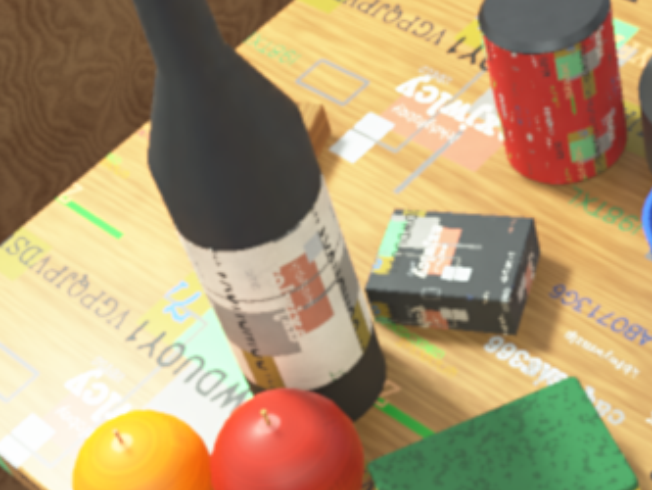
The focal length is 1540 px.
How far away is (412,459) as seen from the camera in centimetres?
75.8

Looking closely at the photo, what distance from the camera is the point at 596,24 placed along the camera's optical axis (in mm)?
837

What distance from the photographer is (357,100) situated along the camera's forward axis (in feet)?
3.302

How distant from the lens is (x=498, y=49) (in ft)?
2.783

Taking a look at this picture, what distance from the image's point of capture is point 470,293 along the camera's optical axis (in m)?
0.832

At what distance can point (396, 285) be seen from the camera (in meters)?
0.849

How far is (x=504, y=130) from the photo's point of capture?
35.64 inches

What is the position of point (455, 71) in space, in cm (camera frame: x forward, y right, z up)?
(100.3, 8.4, 11.2)

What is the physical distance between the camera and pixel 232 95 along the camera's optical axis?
0.685 m

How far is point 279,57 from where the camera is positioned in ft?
3.462
